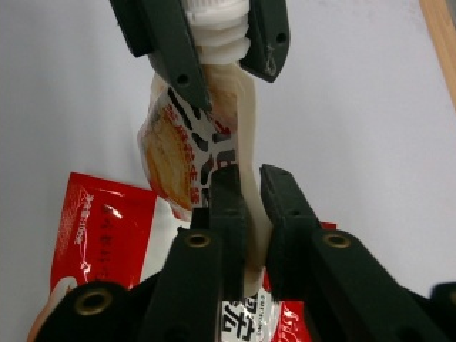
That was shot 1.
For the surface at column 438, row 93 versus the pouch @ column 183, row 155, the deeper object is the surface at column 438, row 93.
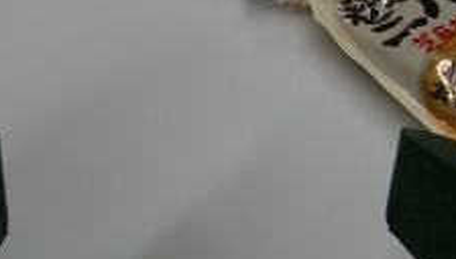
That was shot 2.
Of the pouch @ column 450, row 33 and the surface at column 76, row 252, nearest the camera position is the surface at column 76, row 252.
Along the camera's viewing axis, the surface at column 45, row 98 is 18.0 centimetres out.
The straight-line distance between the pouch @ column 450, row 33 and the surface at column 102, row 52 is 14.0 centimetres.
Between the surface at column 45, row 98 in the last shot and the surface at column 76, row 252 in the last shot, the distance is 7.0 centimetres.
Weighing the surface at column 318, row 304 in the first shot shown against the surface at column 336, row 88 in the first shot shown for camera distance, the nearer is the surface at column 318, row 304 in the first shot shown.
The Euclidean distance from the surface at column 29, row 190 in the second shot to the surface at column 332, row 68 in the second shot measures 13.0 centimetres.
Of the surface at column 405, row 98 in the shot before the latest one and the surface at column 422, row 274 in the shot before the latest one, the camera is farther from the surface at column 405, row 98 in the shot before the latest one.
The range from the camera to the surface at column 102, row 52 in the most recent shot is 19.4 centimetres.
